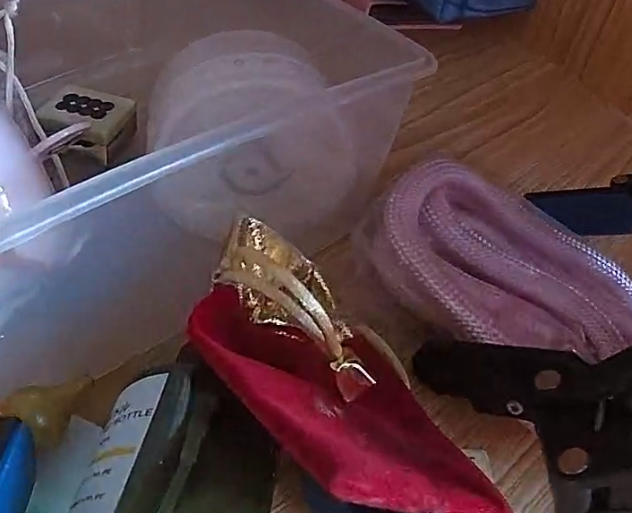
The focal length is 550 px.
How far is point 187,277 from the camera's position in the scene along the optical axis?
14.1 cm

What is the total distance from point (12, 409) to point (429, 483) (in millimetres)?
91

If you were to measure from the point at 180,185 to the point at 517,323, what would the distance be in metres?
0.116

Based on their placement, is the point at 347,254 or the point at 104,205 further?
the point at 347,254

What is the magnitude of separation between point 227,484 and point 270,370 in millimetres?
25

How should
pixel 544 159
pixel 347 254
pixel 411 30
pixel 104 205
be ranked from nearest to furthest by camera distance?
pixel 104 205 < pixel 347 254 < pixel 544 159 < pixel 411 30

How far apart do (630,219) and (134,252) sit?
0.184 meters

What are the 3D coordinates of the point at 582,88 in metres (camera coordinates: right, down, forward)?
(0.194, -0.116, 0.343)

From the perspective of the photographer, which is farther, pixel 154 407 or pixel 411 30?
pixel 411 30

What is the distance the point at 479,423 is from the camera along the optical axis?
165mm

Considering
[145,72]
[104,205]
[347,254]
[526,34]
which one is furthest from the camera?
[526,34]

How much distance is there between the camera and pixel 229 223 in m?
0.137

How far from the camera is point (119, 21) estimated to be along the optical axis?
0.238 meters

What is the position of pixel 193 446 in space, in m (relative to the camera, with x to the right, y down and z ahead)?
(-0.022, 0.036, 0.098)

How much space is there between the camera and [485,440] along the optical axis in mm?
162

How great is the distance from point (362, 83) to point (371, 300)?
0.077m

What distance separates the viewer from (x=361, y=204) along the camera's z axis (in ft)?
0.639

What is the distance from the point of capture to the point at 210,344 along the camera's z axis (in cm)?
11.0

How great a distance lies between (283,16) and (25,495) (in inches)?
6.65

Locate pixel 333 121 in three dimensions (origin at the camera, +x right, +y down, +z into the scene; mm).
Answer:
(5, -34, 138)

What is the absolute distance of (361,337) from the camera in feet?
0.460

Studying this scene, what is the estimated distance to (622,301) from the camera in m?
0.178

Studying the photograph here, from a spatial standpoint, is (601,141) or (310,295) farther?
(601,141)
